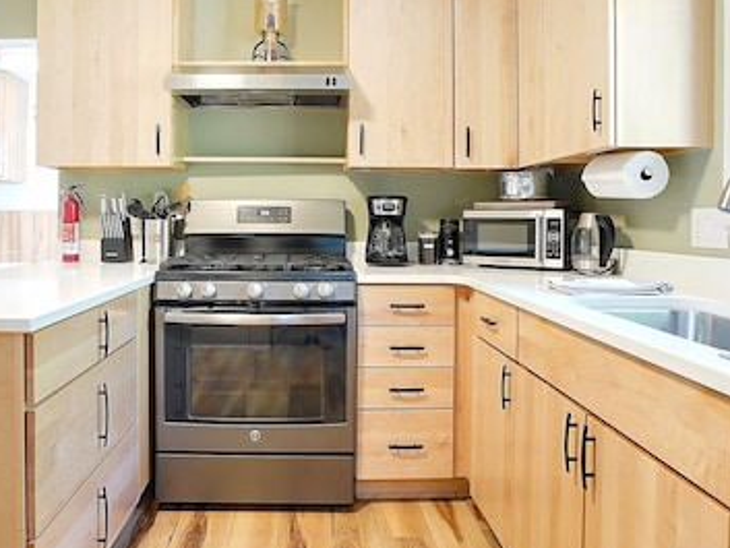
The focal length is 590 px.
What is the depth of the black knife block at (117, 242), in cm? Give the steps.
Opposite edges: (122, 217), (122, 262)
Physical size ≈ 20.8 cm
Apparent size = 262 − 217 = 45 px
Depth = focal length × physical size ÷ apparent size = 590 × 20.8 ÷ 45 = 272.7 cm
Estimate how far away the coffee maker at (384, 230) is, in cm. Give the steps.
Opposite edges: (386, 195), (386, 266)
Physical size ≈ 32.3 cm
Apparent size = 266 − 195 = 71 px
Depth = focal length × physical size ÷ apparent size = 590 × 32.3 ÷ 71 = 268.4 cm
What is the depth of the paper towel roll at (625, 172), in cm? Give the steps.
Opposite edges: (580, 176), (670, 176)
Physical size ≈ 28.6 cm
Apparent size = 670 − 580 = 90 px
Depth = focal length × physical size ÷ apparent size = 590 × 28.6 ÷ 90 = 187.5 cm
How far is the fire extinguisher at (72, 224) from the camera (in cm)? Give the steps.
Opposite edges: (73, 185), (69, 263)
Physical size ≈ 35.2 cm
Apparent size = √((73 − 69)² + (263 − 185)²) = 78 px
Depth = focal length × physical size ÷ apparent size = 590 × 35.2 ÷ 78 = 266.3 cm
